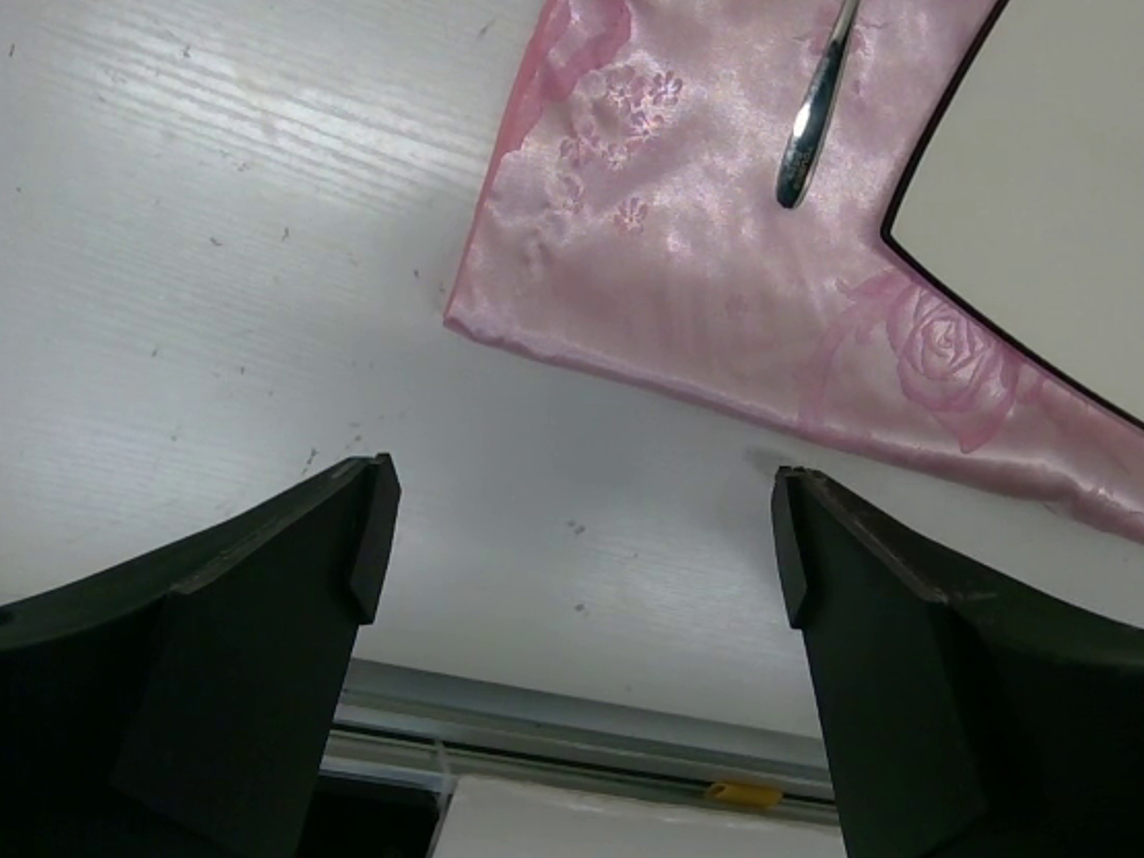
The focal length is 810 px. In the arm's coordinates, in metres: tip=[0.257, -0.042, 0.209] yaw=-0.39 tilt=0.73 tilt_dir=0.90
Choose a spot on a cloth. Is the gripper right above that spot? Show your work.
Cloth: pixel (654, 240)
Spot straight below the gripper: (489, 347)
Gap right in the picture ≈ 0.070 m
Gap up in the picture ≈ 0.044 m
Picture right, in the arm's axes = (cos(yaw), sin(yaw)) = (cos(-0.39), sin(-0.39)) = (0.925, -0.380)
Picture up, in the arm's axes = (-sin(yaw), cos(yaw)) = (0.380, 0.925)
Move = gap right × picture right + gap up × picture up = 0.070 × (0.925, -0.380) + 0.044 × (0.380, 0.925) = (0.081, 0.014) m
Target = tip + move = (0.257, -0.042) + (0.081, 0.014) = (0.338, -0.028) m
Length of the move = √(0.081² + 0.014²) = 0.082 m
Lined up (within 0.02 m)? 0.082 ≥ 0.02, so no
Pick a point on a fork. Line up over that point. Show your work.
Fork: pixel (829, 64)
Spot straight below the gripper: (489, 347)
Gap right in the picture ≈ 0.144 m
Gap up in the picture ≈ 0.118 m
Picture right, in the arm's axes = (cos(yaw), sin(yaw)) = (cos(-0.39), sin(-0.39)) = (0.925, -0.380)
Picture up, in the arm's axes = (-sin(yaw), cos(yaw)) = (0.380, 0.925)
Move = gap right × picture right + gap up × picture up = 0.144 × (0.925, -0.380) + 0.118 × (0.380, 0.925) = (0.178, 0.054) m
Target = tip + move = (0.257, -0.042) + (0.178, 0.054) = (0.435, 0.012) m
Length of the move = √(0.178² + 0.054²) = 0.186 m
Lined up already (within 0.02 m)? 0.186 ≥ 0.02, so no
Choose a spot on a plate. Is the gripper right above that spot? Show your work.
Plate: pixel (1107, 137)
Spot straight below the gripper: (489, 347)
Gap right in the picture ≈ 0.287 m
Gap up in the picture ≈ 0.093 m
Picture right, in the arm's axes = (cos(yaw), sin(yaw)) = (cos(-0.39), sin(-0.39)) = (0.925, -0.380)
Picture up, in the arm's axes = (-sin(yaw), cos(yaw)) = (0.380, 0.925)
Move = gap right × picture right + gap up × picture up = 0.287 × (0.925, -0.380) + 0.093 × (0.380, 0.925) = (0.301, -0.023) m
Target = tip + move = (0.257, -0.042) + (0.301, -0.023) = (0.558, -0.065) m
Length of the move = √(0.301² + (-0.023)²) = 0.302 m
Lined up (within 0.02 m)? 0.302 ≥ 0.02, so no
